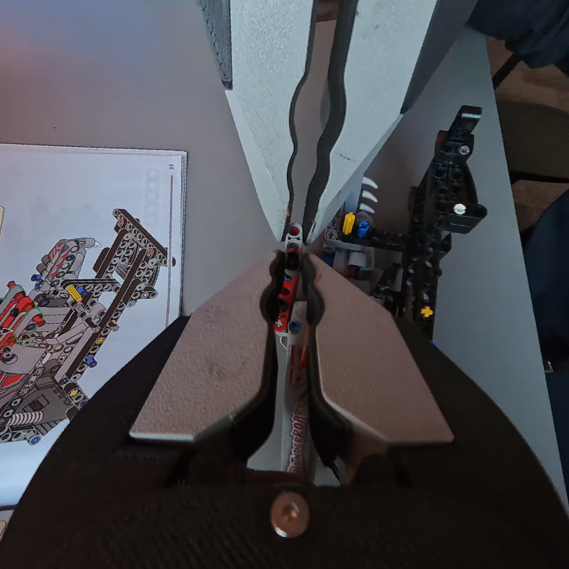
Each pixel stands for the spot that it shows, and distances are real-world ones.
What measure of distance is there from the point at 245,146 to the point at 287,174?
0.74 inches

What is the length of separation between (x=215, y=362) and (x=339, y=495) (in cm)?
4.2

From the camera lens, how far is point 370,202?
0.730 feet

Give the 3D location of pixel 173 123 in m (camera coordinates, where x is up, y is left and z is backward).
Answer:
(0.108, 0.073, -0.221)

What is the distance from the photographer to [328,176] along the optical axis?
127mm

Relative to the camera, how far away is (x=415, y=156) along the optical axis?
23.9 cm

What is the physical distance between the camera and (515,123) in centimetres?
36.2

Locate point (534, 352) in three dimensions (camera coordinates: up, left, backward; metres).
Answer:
(-0.044, -0.162, -0.207)

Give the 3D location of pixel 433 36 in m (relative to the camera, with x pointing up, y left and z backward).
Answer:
(0.080, -0.048, -0.104)

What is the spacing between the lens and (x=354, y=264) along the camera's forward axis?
17.6 cm

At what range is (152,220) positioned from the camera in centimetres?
19.9

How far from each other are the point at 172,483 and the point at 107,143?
21.6cm

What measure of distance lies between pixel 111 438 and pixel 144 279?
0.444ft

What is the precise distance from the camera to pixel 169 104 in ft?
0.736

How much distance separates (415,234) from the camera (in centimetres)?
16.4

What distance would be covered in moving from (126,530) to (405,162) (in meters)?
0.252

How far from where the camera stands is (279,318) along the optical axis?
5.84 inches
